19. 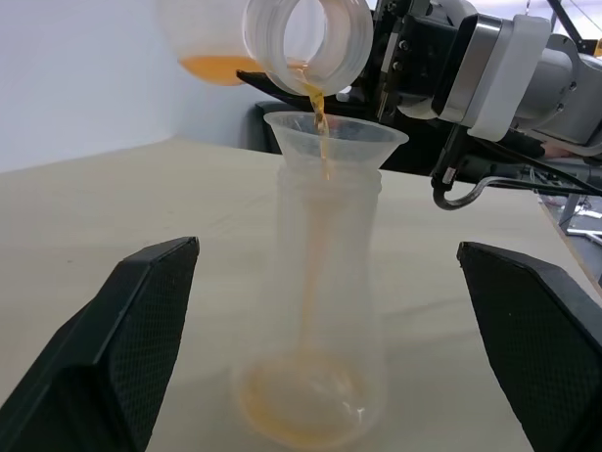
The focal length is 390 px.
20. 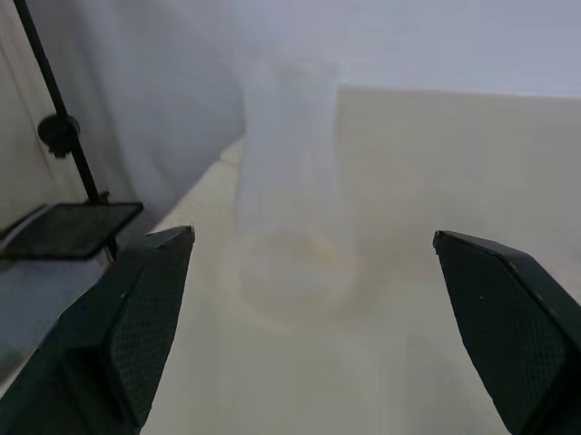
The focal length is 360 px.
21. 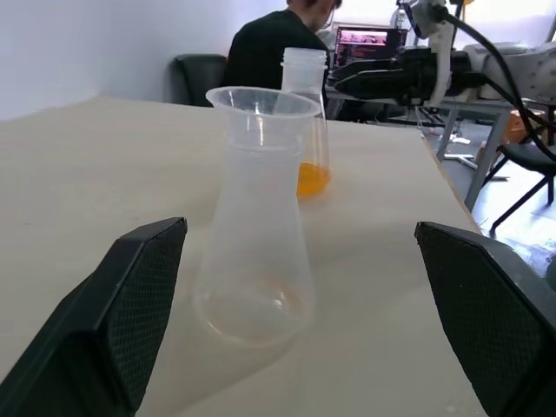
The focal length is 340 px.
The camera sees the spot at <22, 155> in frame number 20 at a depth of 77.3 cm.
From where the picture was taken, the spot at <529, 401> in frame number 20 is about 6.4 cm away.
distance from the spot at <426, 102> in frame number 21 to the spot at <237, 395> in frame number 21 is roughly 31.1 cm
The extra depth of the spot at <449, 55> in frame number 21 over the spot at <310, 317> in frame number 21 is 8.6 cm.
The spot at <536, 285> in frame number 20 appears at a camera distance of 6.7 cm.
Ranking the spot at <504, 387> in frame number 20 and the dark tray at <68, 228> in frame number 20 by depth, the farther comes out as the dark tray at <68, 228> in frame number 20.
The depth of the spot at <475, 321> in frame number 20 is 8.1 cm.
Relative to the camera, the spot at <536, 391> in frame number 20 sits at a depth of 6.3 cm.
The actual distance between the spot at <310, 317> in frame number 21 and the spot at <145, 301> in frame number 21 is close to 17.6 cm.
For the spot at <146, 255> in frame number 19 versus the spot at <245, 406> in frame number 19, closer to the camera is the spot at <146, 255> in frame number 19.
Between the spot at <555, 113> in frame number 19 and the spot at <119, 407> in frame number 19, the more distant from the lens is the spot at <555, 113> in frame number 19.
